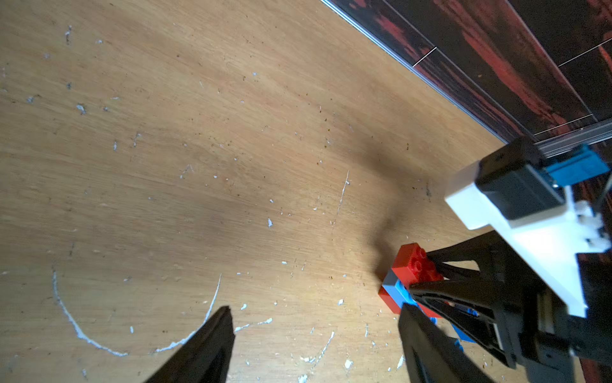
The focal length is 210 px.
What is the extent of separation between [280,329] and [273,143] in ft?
0.565

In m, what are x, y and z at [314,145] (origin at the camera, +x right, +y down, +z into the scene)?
(0.003, -0.056, 0.266)

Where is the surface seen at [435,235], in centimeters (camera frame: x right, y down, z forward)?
(19.4, 6.1, 33.9)

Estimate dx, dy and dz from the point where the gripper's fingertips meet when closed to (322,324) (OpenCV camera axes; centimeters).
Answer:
(1.0, 7.0, 11.6)

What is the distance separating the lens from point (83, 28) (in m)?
0.179

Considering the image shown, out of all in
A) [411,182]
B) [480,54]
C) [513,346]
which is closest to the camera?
[513,346]

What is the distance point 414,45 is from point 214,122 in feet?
1.438

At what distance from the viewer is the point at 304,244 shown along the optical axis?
223mm

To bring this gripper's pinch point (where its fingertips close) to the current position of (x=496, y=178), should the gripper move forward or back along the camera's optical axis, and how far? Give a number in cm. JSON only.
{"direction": "forward", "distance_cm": 1.9}

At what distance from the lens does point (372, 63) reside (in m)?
0.386

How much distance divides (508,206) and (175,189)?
23.0 centimetres

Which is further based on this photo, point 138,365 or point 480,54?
point 480,54

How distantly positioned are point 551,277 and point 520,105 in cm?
63.8

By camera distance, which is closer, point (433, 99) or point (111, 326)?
point (111, 326)

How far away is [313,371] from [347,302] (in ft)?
0.217

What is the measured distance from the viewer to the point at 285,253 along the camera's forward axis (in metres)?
0.211

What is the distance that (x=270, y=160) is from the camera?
230 mm

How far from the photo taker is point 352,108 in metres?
0.322

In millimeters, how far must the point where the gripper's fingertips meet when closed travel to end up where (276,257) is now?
116

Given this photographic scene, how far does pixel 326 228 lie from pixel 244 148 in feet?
0.388

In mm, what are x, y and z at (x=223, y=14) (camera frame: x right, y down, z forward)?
(-105, -199, 253)

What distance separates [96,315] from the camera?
0.139 meters

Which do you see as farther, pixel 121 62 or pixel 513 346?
pixel 121 62

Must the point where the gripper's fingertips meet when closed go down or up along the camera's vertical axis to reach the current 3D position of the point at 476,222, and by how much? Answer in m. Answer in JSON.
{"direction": "up", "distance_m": 0.034}

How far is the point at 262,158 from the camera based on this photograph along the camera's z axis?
22.6 cm

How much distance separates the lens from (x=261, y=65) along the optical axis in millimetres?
259

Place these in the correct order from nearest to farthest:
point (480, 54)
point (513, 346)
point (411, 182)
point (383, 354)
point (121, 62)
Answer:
point (513, 346) < point (121, 62) < point (383, 354) < point (411, 182) < point (480, 54)
